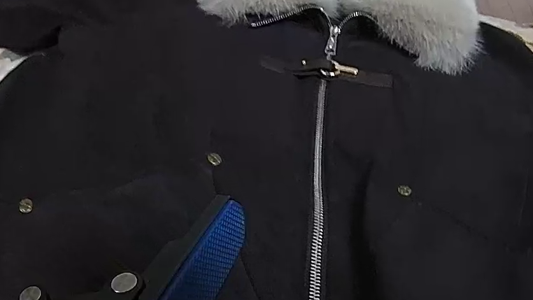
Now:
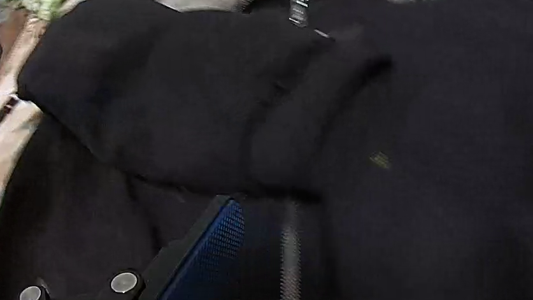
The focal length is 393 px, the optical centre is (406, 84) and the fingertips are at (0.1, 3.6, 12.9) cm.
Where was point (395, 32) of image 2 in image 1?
[420, 93]
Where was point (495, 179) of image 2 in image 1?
[495, 231]
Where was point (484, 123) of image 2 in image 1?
[487, 188]
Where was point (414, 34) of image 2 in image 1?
[435, 100]
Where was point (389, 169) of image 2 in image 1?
[409, 203]
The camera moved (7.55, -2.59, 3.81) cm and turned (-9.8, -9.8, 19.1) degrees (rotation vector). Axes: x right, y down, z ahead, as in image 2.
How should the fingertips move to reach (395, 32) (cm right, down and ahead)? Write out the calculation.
In image 1: (420, 93)
Lens distortion: small
Without the rotation = (420, 93) rotated by (9.8, 9.8, -19.1) degrees = (479, 9)
Parallax in x = 479 - 395 = 84 px
Pixels from centre = 479 - 406 = 73 px
Depth = (focal length * move right - pixels from centre * move ahead) / parallax = (393 * 7.55 - 73 * 3.81) / 84 = (2967.15 - 278.13) / 84 = 2689.02 / 84 = 32.0 cm
Right of the camera = (x - centre x) * depth / focal length = (395 - 406) * 32.0 / 393 = -0.9 cm
Down from the camera = (y - centre y) * depth / focal length = (32 - 84) * 32.0 / 393 = -4.2 cm
From the fingertips = (right, down, depth) - fingertips = (-0.9, -4.2, 32.0) - (0.1, 3.6, 12.9) = (-1.0, -7.8, 19.1) cm
Between the fingers? no
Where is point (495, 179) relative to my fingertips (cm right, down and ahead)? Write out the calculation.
In image 1: (495, 231)
Lens distortion: too large to triangulate
Estimated depth ≈ 19.6 cm
Right of the camera ≈ 4.6 cm
Down from the camera ≈ 4.9 cm
From the fingertips = (right, down, depth) - fingertips = (4.6, 4.9, 19.6) - (0.1, 3.6, 12.9) = (4.5, 1.3, 6.7) cm
Between the fingers? no
